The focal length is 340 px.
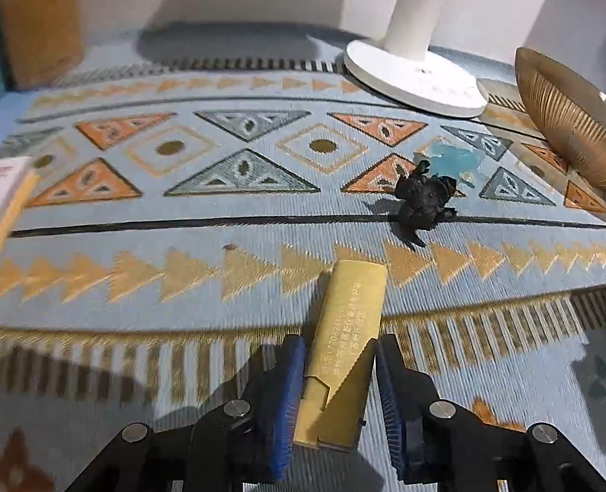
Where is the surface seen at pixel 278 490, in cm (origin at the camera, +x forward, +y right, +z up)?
(9.8, -1.1, -8.6)

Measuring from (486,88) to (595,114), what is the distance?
200 mm

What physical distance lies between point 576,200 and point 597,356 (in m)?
0.17

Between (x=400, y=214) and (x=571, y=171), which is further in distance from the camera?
(x=571, y=171)

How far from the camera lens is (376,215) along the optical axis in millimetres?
186

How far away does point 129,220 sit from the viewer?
0.536ft

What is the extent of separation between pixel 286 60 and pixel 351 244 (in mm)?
234

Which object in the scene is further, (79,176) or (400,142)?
(400,142)

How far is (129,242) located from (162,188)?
40 mm

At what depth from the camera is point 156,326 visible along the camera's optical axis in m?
0.13

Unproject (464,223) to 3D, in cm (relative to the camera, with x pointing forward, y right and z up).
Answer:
(19.2, 9.8, 1.4)

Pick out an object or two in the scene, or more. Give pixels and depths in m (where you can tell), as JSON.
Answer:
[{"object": "patterned blue cloth", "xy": [230, 218], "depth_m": 0.171}, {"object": "light blue toy", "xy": [454, 157], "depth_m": 0.235}, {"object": "bowl", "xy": [580, 130], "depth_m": 0.211}, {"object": "brown pen holder", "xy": [41, 25]}, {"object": "gold rectangular bar", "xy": [347, 324], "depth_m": 0.125}]

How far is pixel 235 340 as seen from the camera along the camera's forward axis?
13.3 centimetres

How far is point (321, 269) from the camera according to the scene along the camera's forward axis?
159mm

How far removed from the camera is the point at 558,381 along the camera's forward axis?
0.429 feet

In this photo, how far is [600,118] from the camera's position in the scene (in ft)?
1.11

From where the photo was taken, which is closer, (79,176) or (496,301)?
(496,301)

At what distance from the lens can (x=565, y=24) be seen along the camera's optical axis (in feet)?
1.04
